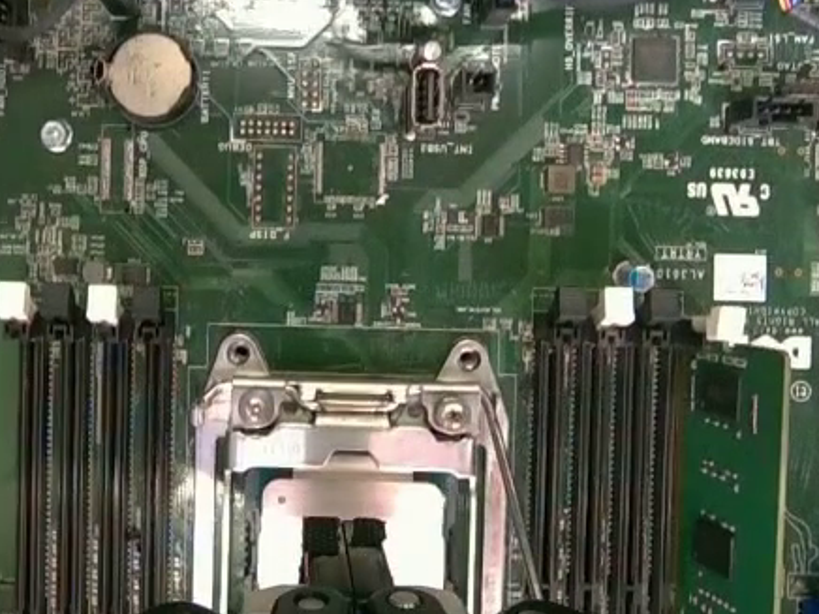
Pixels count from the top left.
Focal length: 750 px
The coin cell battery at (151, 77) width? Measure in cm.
2.0cm
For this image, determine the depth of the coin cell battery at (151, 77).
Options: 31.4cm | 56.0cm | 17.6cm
17.6cm
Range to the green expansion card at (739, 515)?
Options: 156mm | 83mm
156mm
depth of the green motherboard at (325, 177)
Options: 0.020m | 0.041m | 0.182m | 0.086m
0.182m
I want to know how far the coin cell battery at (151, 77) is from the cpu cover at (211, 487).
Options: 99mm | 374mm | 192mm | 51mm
99mm
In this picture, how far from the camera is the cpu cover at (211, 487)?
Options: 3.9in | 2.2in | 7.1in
7.1in
